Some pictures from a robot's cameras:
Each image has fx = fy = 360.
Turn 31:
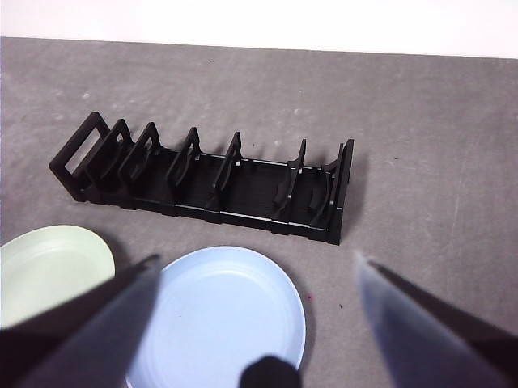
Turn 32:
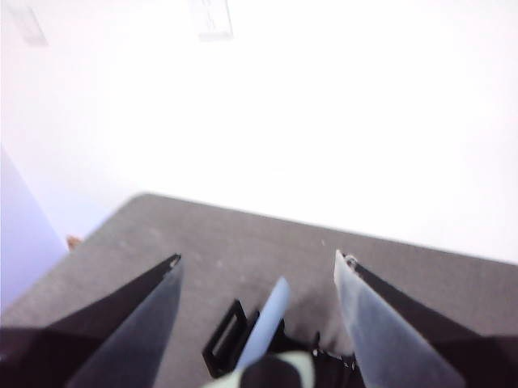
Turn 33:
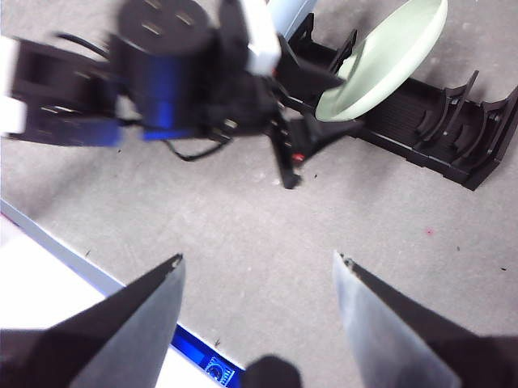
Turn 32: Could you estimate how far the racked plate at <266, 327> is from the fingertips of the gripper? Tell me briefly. From the fingertips, the distance to the racked plate at <266, 327> comes to 44.2 centimeters.
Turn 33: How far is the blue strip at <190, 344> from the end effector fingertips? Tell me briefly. The Euclidean distance from the gripper fingertips to the blue strip at <190, 344> is 35.7 centimeters.
